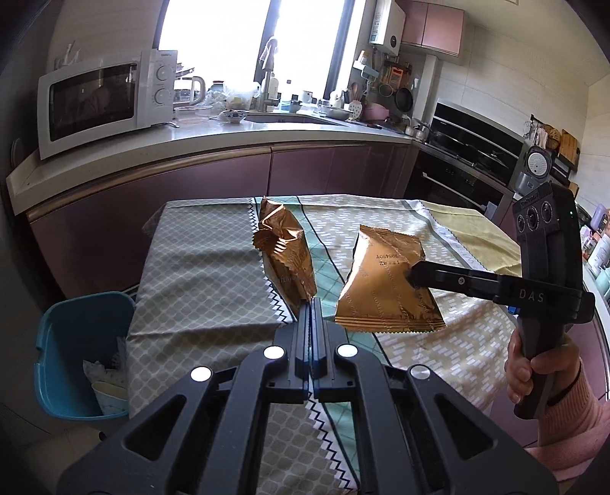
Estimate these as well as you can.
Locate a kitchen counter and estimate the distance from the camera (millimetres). (214, 137), 514 mm
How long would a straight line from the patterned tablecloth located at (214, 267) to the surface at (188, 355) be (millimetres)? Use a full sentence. The segment joining the patterned tablecloth located at (214, 267) and the surface at (188, 355) has a length of 123 mm.
